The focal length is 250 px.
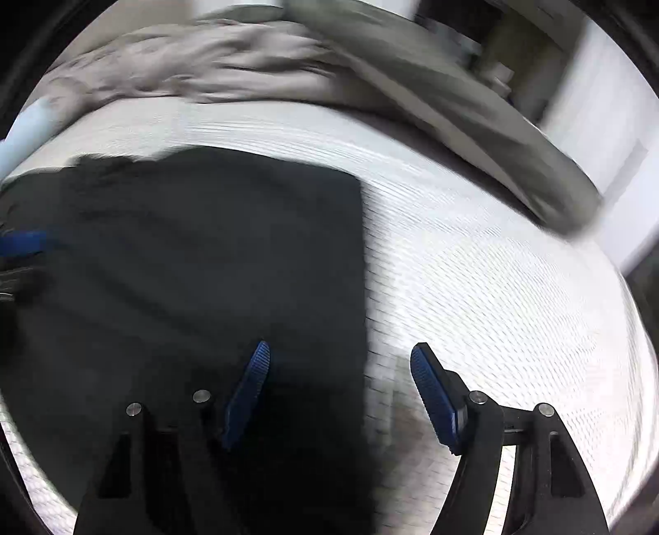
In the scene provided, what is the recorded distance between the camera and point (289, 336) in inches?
5.31

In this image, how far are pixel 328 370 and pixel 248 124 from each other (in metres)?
0.332

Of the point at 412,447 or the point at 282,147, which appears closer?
the point at 412,447

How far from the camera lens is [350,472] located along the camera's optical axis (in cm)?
9.5

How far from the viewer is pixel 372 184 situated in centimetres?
23.5

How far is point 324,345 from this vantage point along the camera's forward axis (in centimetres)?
13.4

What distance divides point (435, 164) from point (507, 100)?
226 mm

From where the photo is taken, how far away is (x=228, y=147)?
9.60 inches

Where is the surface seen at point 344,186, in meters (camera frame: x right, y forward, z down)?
(0.008, 0.222, -0.088)

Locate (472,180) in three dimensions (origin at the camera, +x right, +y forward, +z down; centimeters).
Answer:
(20.6, 31.8, -15.1)

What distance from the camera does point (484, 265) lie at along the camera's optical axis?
195 millimetres

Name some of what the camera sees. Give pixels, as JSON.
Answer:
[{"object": "pale blue pillow", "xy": [25, 136]}]

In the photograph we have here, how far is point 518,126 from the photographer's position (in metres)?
0.223

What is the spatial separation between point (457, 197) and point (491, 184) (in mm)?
140

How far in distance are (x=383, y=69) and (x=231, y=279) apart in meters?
0.361

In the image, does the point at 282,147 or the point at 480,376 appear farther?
the point at 282,147

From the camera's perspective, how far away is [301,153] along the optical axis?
25.5 cm
